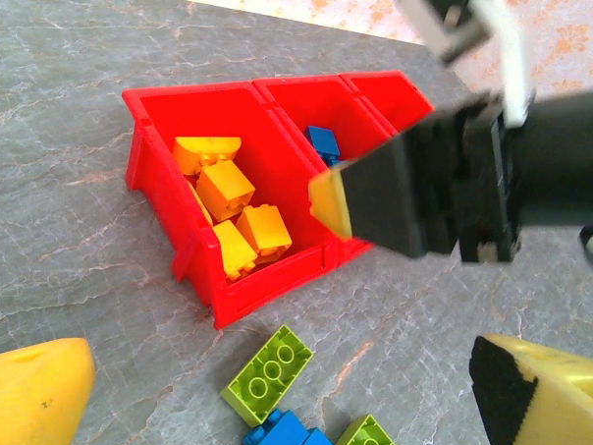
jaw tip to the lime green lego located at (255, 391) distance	0.19 metres
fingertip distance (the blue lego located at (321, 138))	0.35 metres
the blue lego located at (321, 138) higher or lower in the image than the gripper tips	higher
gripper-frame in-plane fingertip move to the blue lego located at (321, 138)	right by 0.05 metres, down by 0.04 metres
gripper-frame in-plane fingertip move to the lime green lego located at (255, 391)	left by 0.02 metres, down by 0.15 metres
